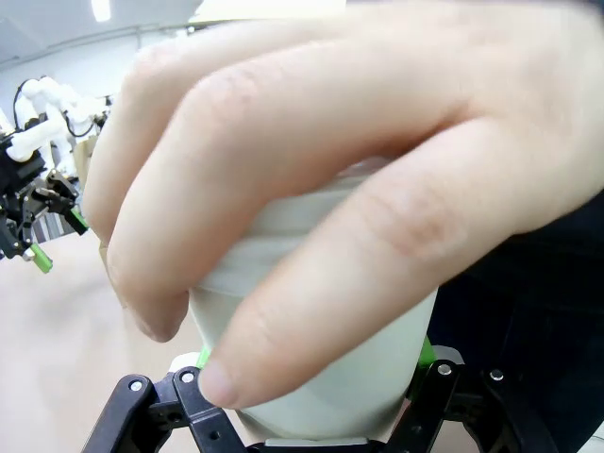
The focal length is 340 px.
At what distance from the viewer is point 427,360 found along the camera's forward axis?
0.343 ft

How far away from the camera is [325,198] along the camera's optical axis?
63mm

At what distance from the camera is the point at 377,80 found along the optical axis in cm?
5.3

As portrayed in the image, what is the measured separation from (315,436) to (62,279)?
596 mm

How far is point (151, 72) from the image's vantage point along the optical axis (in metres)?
0.06

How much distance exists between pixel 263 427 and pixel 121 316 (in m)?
0.39

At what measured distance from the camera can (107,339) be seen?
362 mm

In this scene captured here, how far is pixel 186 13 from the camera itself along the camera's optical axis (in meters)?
4.39

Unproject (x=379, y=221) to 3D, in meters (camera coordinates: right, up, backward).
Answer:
(0.012, 0.002, -0.051)

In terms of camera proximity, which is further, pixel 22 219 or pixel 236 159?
pixel 22 219

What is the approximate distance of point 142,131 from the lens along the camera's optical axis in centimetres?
6.7

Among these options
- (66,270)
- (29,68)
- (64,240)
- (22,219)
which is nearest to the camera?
(22,219)

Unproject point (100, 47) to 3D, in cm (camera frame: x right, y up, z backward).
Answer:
(-334.4, 309.6, -441.9)

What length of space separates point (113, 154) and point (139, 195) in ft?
0.06

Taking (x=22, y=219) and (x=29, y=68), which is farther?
(x=29, y=68)

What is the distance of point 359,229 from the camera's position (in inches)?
2.07

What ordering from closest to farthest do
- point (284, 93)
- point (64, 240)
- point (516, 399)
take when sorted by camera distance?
1. point (284, 93)
2. point (516, 399)
3. point (64, 240)

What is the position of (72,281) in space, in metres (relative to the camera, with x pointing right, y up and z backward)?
(-0.395, -0.082, -0.497)

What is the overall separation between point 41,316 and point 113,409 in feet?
1.57

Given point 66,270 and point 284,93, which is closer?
point 284,93

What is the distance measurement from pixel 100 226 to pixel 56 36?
5.69 metres

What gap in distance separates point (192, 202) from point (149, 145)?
24mm

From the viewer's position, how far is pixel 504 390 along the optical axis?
80mm
